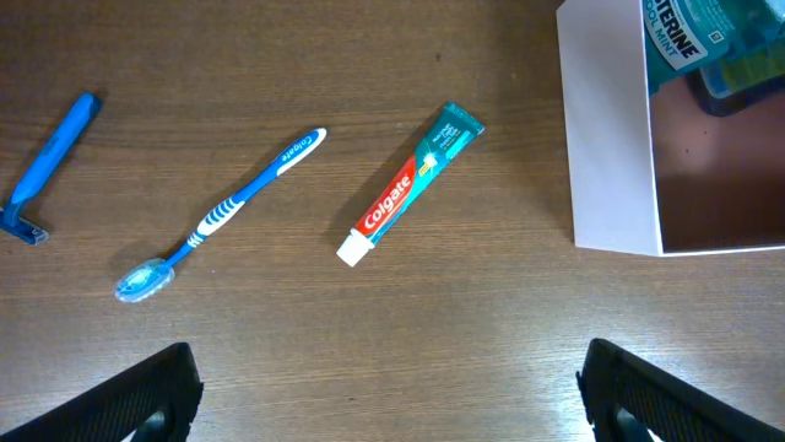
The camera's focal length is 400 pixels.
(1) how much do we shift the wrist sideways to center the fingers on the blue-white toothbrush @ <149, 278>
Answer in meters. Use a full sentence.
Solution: To line the gripper up with the blue-white toothbrush @ <149, 278>, it needs to move 0.173 meters left.
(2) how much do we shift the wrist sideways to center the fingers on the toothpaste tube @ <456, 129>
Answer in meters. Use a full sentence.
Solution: To line the gripper up with the toothpaste tube @ <456, 129>, it needs to move 0.048 meters right.
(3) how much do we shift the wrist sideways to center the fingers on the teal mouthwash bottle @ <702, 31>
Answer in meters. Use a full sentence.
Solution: To line the gripper up with the teal mouthwash bottle @ <702, 31>, it needs to move 0.167 meters right.
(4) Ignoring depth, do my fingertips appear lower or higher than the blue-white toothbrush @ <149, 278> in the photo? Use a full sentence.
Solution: The fingertips are lower in the photo.
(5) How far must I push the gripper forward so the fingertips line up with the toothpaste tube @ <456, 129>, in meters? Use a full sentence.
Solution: Along the tool axis, the toothpaste tube @ <456, 129> sits beyond the tool tip by 0.229 meters.
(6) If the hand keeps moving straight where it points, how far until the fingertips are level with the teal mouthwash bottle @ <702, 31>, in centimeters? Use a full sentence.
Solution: Depth-wise, along the approach, the teal mouthwash bottle @ <702, 31> lies in front of the fingers by 16.6 centimeters.
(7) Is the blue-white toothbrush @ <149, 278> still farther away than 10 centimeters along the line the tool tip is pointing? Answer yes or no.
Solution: Yes.
